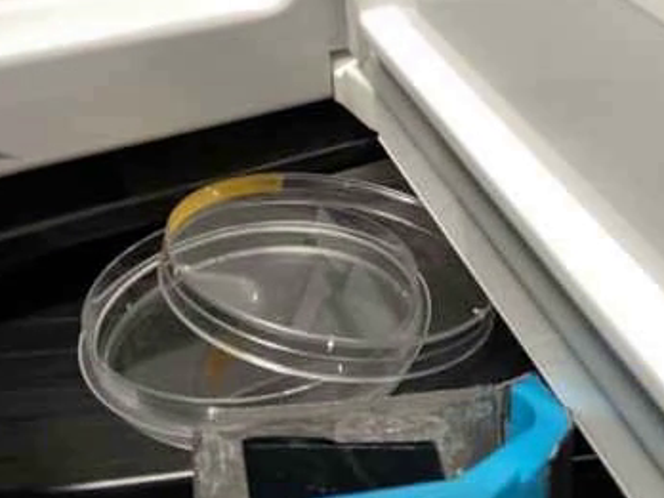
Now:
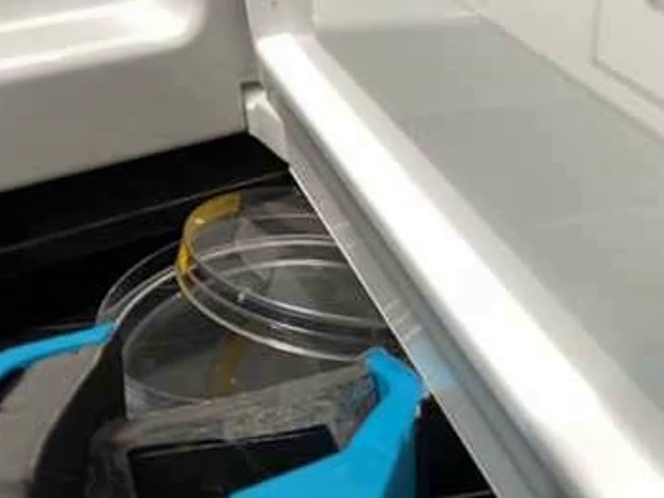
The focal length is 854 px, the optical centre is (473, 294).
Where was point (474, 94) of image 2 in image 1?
[620, 82]
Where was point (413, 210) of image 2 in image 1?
[536, 189]
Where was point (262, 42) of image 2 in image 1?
[365, 15]
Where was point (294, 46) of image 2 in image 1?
[402, 20]
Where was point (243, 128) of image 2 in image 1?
[329, 95]
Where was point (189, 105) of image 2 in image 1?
[281, 71]
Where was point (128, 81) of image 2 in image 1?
[226, 45]
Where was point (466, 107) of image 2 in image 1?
[609, 94]
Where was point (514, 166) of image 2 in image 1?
[662, 155]
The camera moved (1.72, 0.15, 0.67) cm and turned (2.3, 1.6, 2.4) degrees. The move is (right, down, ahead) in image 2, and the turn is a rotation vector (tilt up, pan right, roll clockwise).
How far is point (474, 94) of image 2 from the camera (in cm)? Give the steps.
In image 1: (620, 82)
Lens distortion: small
Without the rotation = (620, 82) rotated by (-2.3, -1.6, -2.4) degrees = (586, 113)
Disparity in x = 586 - 474 = 112 px
Pixels from centre = 586 - 473 = 113 px
Depth = (focal length * move right - pixels from centre * move ahead) / disparity = (854 * 1.72 - 113 * 0.67) / 112 = (1468.88 - 75.71) / 112 = 1393.17 / 112 = 12.4 cm
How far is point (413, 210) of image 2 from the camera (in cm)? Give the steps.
In image 1: (536, 189)
Lens distortion: small
Without the rotation = (536, 189) rotated by (-2.3, -1.6, -2.4) degrees = (508, 222)
Disparity in x = 508 - 413 = 95 px
Pixels from centre = 508 - 473 = 35 px
Depth = (focal length * move right - pixels from centre * move ahead) / disparity = (854 * 1.72 - 35 * 0.67) / 95 = (1468.88 - 23.45) / 95 = 1445.43 / 95 = 15.2 cm
